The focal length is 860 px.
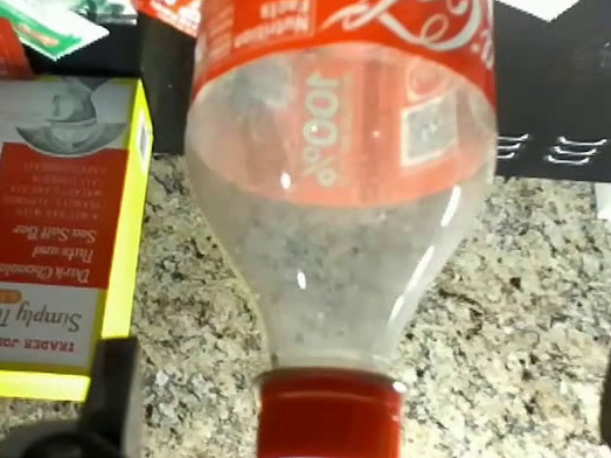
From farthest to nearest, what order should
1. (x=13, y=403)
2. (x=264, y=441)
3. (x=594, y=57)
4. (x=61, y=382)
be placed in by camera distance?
1. (x=13, y=403)
2. (x=594, y=57)
3. (x=61, y=382)
4. (x=264, y=441)

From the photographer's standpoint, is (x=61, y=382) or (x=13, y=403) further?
(x=13, y=403)

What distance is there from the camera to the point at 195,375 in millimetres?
519

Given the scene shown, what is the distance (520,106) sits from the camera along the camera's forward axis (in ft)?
1.46

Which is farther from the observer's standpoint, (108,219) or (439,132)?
(108,219)

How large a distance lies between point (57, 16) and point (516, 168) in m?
0.27

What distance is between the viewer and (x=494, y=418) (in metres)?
0.54

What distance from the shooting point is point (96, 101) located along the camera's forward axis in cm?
42.6

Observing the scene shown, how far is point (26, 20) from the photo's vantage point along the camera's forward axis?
38.9 cm

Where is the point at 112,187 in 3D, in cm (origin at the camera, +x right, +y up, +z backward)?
(-9.2, 2.0, -40.3)

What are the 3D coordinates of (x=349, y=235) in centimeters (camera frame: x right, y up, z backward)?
(0.9, -0.1, -17.4)

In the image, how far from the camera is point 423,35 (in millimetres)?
181

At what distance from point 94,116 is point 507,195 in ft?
1.01

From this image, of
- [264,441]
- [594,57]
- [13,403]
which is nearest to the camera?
[264,441]

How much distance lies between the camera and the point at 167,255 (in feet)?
1.80

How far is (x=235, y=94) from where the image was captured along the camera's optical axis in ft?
0.60

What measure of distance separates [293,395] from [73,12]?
0.27 meters

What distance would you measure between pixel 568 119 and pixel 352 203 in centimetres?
31.2

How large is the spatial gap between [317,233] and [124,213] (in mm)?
246

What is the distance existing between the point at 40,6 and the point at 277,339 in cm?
26.0

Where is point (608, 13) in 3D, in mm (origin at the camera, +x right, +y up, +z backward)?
(126, 90, -384)

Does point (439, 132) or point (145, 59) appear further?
point (145, 59)

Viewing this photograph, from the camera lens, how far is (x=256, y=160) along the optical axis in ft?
0.59
